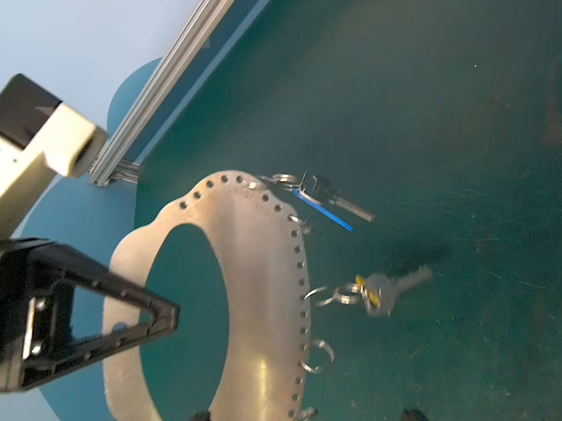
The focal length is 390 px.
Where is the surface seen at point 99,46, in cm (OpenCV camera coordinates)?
(-30.5, -26.1, 66.9)

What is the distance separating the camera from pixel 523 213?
0.239m

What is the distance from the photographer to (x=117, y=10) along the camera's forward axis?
611mm

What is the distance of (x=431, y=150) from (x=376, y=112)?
0.248 feet

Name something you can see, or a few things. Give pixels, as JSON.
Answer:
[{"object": "keyring", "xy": [264, 312]}]

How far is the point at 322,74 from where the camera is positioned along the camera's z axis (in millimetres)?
438

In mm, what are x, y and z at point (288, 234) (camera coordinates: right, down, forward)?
(5, 12, 210)

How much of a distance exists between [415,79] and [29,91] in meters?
0.281

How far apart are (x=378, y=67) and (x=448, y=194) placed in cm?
15.1

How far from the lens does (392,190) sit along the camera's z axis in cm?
32.6

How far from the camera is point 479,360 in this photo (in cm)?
24.2

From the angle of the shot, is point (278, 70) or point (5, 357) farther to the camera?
point (278, 70)

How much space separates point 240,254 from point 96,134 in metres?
0.098

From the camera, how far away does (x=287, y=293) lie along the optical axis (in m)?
0.207

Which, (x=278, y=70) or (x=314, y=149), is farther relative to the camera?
(x=278, y=70)

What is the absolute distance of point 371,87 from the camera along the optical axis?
1.223ft

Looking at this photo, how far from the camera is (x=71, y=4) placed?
0.601 meters

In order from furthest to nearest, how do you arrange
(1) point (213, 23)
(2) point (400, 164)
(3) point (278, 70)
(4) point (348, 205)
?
(1) point (213, 23) → (3) point (278, 70) → (4) point (348, 205) → (2) point (400, 164)
